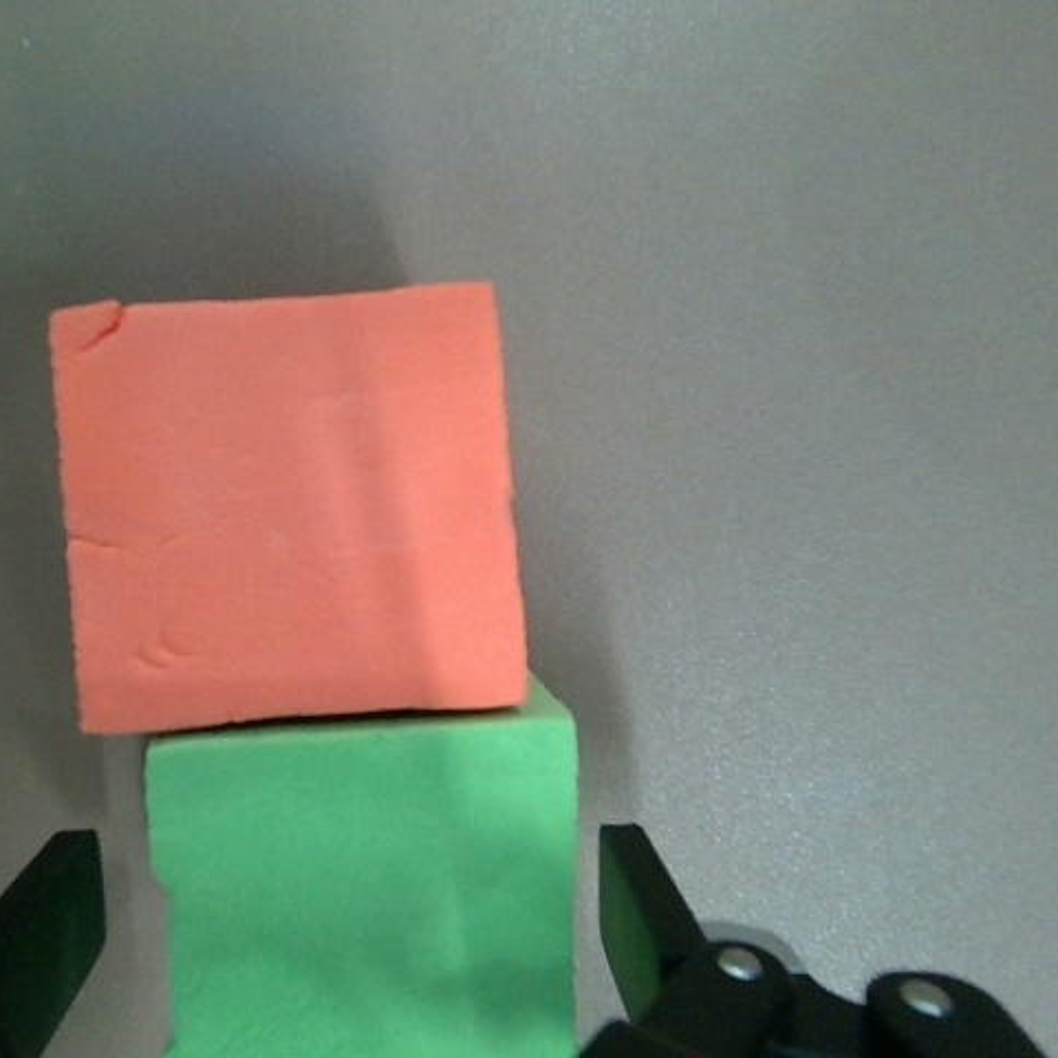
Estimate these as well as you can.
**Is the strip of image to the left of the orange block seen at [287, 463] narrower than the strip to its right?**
Yes

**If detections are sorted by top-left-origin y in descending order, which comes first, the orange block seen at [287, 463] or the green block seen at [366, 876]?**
The green block

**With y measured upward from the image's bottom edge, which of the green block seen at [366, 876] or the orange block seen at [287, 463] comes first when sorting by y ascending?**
The green block

